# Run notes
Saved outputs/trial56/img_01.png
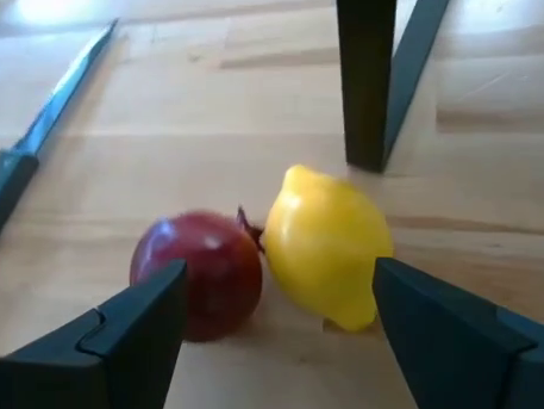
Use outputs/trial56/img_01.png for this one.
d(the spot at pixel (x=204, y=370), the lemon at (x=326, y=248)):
7 centimetres
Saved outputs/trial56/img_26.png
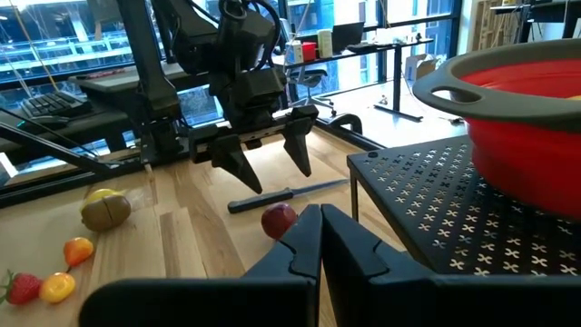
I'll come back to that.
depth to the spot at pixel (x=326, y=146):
66 centimetres
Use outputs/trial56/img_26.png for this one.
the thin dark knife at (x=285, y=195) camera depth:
48 centimetres
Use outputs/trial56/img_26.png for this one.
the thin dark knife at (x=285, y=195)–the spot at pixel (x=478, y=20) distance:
574 centimetres
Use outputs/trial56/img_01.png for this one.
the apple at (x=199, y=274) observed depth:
12 centimetres
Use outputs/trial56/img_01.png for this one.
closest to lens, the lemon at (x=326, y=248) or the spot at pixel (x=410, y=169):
the lemon at (x=326, y=248)
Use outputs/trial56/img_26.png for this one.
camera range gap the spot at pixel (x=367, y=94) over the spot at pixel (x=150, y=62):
340 centimetres
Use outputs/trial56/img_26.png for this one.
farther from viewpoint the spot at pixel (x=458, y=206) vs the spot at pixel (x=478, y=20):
the spot at pixel (x=478, y=20)
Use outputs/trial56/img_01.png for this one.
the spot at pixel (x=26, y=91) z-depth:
24 centimetres
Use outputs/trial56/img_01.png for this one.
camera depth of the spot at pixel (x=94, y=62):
24 centimetres
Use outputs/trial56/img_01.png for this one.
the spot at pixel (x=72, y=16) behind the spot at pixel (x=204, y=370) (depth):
12 centimetres
